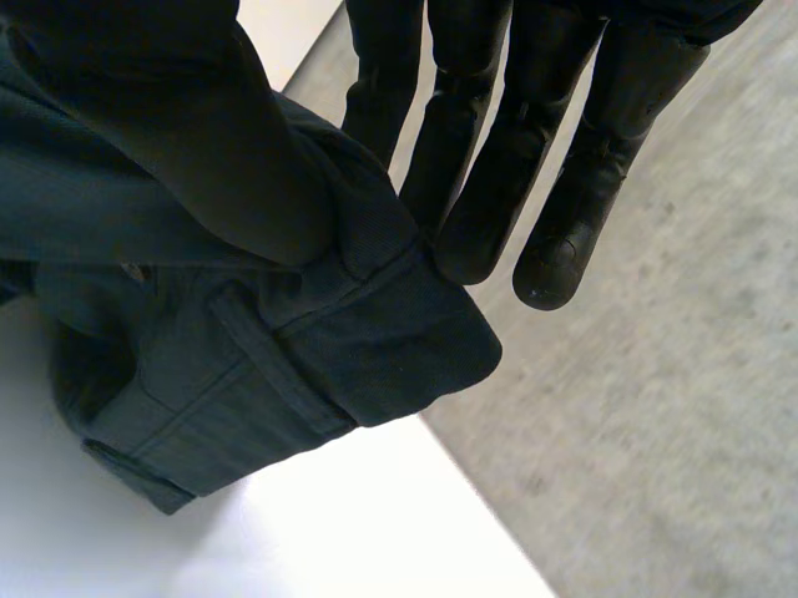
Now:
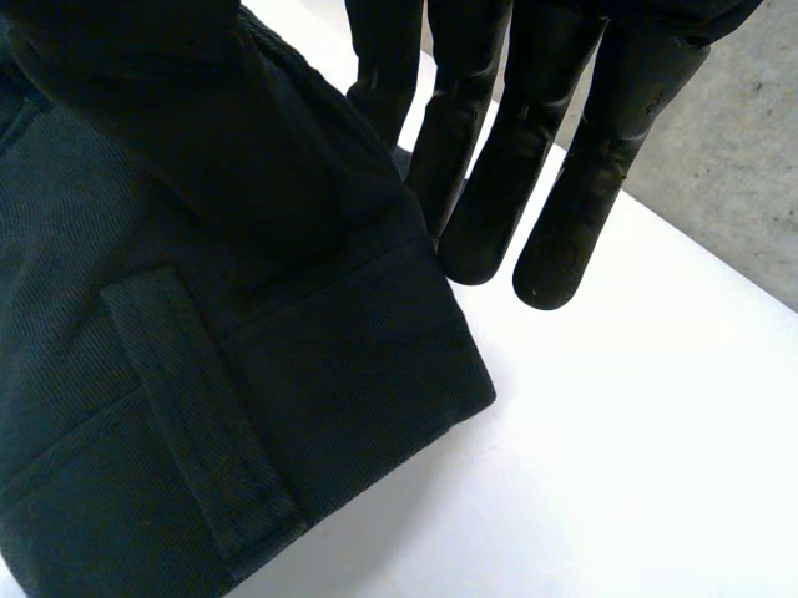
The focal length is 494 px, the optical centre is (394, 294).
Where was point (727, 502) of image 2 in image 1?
out of view
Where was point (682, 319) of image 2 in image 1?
[426, 561]
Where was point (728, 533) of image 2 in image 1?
out of view
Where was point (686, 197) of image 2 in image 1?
[467, 444]
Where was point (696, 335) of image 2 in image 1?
[432, 579]
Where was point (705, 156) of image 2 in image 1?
[483, 415]
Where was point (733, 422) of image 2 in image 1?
out of view
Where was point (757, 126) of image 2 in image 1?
[517, 404]
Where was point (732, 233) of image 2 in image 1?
[495, 483]
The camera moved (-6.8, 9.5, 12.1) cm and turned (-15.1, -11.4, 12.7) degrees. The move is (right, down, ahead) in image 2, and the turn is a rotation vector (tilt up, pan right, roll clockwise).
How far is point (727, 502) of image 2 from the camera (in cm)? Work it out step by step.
In image 1: out of view, so can't triangulate
Depth by eye ≈ 33.1 cm
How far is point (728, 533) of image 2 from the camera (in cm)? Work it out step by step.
In image 1: out of view, so can't triangulate
Depth by eye ≈ 31.7 cm
